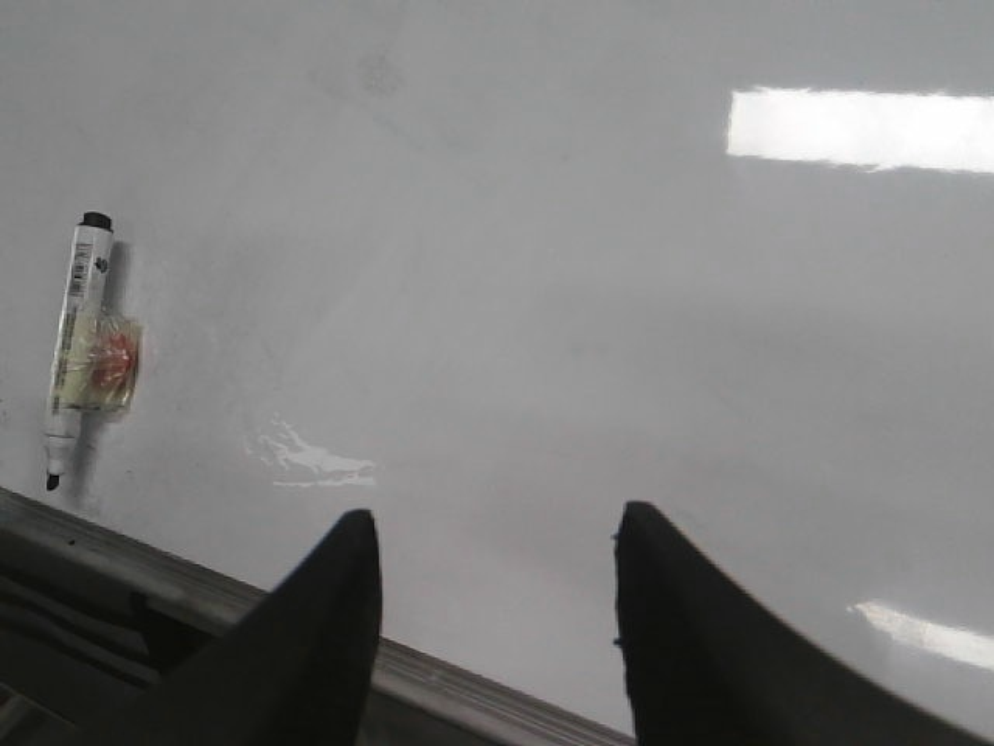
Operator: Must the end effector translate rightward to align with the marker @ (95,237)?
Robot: Nope
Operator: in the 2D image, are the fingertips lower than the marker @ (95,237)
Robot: Yep
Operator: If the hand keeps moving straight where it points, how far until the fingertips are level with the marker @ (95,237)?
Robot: ~271 millimeters
